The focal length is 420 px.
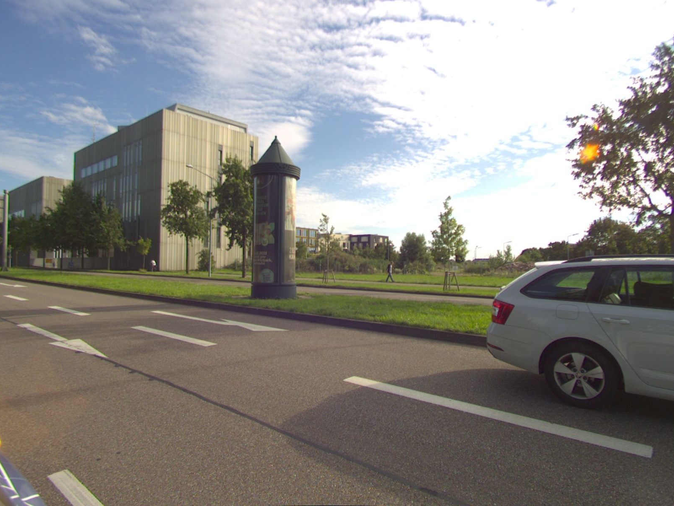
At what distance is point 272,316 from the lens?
1055 centimetres

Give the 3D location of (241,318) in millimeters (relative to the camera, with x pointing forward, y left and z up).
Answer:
(10279, 2352, -1574)

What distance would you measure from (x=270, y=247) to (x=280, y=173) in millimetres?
2324

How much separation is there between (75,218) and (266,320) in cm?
6195

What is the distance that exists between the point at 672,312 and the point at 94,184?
90313mm

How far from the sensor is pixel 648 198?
18440mm

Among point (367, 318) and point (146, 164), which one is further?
point (146, 164)

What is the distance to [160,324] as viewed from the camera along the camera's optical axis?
9573 mm

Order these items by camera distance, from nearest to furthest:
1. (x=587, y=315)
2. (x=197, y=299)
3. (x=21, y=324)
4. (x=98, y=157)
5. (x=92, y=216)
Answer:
1. (x=587, y=315)
2. (x=21, y=324)
3. (x=197, y=299)
4. (x=92, y=216)
5. (x=98, y=157)

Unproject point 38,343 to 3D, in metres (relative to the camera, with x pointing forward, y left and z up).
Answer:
(7.34, 5.28, -1.55)

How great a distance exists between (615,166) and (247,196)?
25.3 m

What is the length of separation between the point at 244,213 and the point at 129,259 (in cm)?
4084

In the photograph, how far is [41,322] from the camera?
32.2 ft

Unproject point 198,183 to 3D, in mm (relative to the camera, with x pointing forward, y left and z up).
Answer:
(66057, 21926, 10631)

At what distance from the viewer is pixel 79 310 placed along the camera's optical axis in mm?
12272

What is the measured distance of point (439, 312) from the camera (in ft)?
32.0

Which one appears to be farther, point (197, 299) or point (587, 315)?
point (197, 299)

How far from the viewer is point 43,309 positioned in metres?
12.4

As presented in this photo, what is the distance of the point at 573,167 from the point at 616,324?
1907cm

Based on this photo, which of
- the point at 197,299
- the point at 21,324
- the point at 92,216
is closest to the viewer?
the point at 21,324

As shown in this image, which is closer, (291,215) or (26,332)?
(26,332)

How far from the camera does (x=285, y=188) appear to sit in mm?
13758

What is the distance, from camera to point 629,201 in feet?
67.5
